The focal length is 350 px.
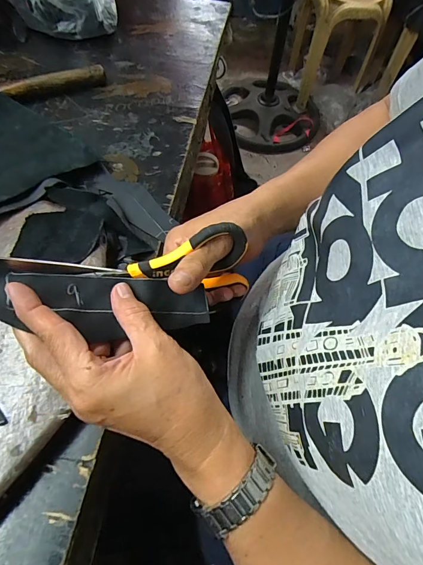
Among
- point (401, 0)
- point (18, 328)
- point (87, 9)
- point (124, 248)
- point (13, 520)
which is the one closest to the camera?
point (18, 328)

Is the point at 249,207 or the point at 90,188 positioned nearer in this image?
the point at 249,207

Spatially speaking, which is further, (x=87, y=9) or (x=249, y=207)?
(x=87, y=9)

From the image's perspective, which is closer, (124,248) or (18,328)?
(18,328)

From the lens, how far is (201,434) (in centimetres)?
21.6

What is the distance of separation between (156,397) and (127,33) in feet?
1.875

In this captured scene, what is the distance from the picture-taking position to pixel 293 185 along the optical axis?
0.315m

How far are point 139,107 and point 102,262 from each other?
9.73 inches

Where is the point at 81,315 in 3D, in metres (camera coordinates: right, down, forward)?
(-0.091, 0.022, 0.250)

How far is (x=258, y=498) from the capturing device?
215 millimetres

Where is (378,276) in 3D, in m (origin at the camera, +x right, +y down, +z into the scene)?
(0.096, -0.004, 0.198)

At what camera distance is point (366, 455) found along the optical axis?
0.169m

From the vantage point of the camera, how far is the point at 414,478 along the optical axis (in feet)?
0.490

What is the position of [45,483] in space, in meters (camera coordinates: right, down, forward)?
(-0.117, 0.140, 0.260)

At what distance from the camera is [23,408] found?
0.264 metres

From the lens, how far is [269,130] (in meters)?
1.462

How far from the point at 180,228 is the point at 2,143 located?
245 mm

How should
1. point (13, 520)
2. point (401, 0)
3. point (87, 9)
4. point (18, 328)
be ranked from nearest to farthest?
1. point (18, 328)
2. point (13, 520)
3. point (87, 9)
4. point (401, 0)

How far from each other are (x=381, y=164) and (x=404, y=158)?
0.54 inches

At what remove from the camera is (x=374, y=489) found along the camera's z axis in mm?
166

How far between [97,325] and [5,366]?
0.087 m

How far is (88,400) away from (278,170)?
1.374 metres

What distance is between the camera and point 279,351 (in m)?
0.258
